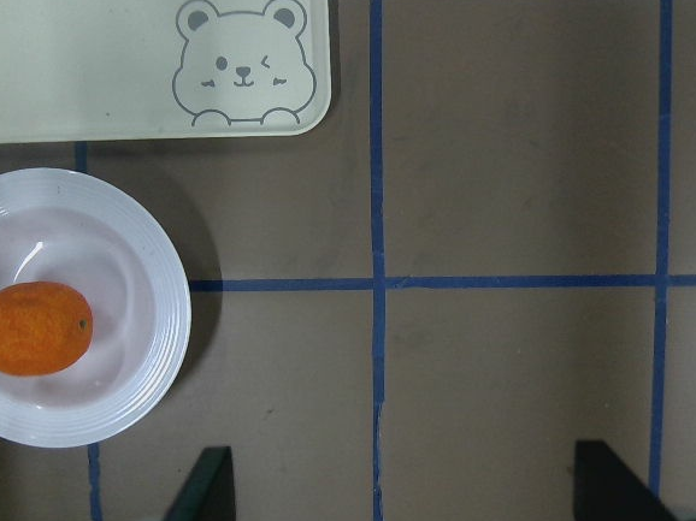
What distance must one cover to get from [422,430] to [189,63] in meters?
0.36

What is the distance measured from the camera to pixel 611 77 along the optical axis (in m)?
0.45

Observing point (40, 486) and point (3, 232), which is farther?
point (40, 486)

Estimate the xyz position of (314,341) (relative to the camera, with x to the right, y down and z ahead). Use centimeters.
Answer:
(-2.8, 6.9, 47.5)

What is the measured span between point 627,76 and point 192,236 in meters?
0.38

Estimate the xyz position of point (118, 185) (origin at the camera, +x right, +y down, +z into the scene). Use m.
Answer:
(-0.190, -0.062, 0.466)

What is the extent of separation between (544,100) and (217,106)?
0.882ft

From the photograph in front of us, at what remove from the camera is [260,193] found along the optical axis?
46.4cm

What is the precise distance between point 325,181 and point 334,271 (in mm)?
76

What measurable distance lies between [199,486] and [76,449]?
1.411 feet

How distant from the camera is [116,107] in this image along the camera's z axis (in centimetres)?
45.8

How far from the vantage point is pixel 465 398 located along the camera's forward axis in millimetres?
477

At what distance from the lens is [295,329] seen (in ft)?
1.56

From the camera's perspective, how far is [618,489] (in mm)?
122

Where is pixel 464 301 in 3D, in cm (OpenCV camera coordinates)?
(9.8, 3.5, 46.9)

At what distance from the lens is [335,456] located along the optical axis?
484mm

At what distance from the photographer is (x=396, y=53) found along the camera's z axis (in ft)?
1.48

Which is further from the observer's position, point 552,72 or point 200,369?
point 200,369

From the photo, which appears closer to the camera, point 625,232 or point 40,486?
point 625,232

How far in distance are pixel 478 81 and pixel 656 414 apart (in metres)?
0.32

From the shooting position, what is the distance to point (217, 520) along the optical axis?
5.20 inches
